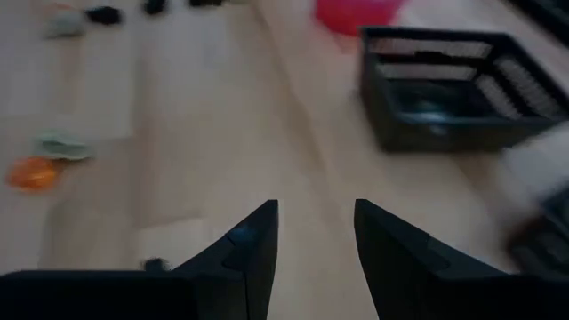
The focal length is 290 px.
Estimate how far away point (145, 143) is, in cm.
21.8
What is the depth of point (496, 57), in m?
0.273
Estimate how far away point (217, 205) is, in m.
0.196
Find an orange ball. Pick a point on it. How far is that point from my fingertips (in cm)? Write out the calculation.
Where the fingertips would meet: pixel (315, 210), depth ≈ 10.9 cm
Orange ball: pixel (32, 174), depth ≈ 18.5 cm
Forward = object depth − fingertip depth = 18.5 − 10.9 = 7.6 cm
Right of the fingertips ≈ -17.5 cm
Down from the fingertips ≈ -1.0 cm
Distance = √(forward² + right² + down²) = √(7.6² + (-17.5)² + (-1.0)²) = 19.1 cm
